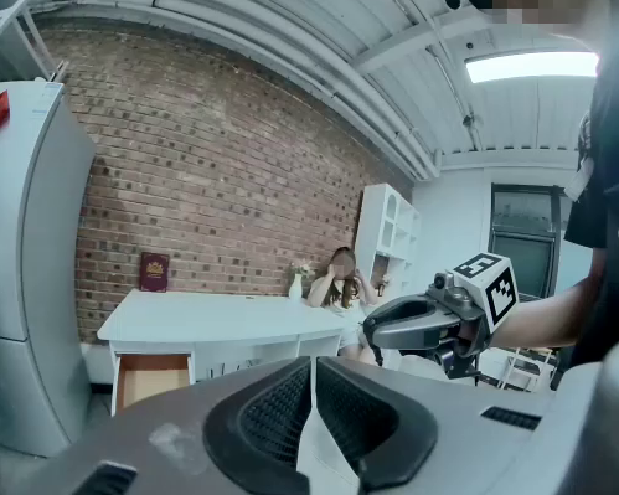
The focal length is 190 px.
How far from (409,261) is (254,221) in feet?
6.142

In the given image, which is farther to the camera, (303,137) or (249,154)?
(303,137)

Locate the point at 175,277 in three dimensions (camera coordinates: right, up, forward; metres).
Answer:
(-0.823, -0.169, 1.001)

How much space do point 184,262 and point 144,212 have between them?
377mm

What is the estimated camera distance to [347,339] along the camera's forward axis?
45.52 inches

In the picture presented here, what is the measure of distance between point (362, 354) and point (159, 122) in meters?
1.902

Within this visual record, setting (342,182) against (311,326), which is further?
(342,182)

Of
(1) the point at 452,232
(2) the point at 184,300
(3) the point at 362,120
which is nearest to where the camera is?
(2) the point at 184,300

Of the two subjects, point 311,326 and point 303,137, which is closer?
point 311,326

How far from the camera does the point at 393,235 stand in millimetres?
1800

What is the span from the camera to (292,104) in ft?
4.575

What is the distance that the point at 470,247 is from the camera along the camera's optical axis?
6.520 feet

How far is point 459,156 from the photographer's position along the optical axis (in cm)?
218.3

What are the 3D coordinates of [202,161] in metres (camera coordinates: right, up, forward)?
(-0.665, 0.550, 1.053)

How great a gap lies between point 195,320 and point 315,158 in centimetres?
150.3

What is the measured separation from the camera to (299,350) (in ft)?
3.148

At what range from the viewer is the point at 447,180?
2.366 meters

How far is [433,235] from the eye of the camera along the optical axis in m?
2.370

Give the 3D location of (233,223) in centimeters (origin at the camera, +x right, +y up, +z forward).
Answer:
(-50.5, 16.3, 121.2)

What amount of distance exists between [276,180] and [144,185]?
34.25 inches

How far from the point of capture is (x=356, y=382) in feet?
0.215

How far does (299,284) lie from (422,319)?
1261mm

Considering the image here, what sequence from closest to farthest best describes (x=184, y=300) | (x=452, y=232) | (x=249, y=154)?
(x=184, y=300), (x=249, y=154), (x=452, y=232)
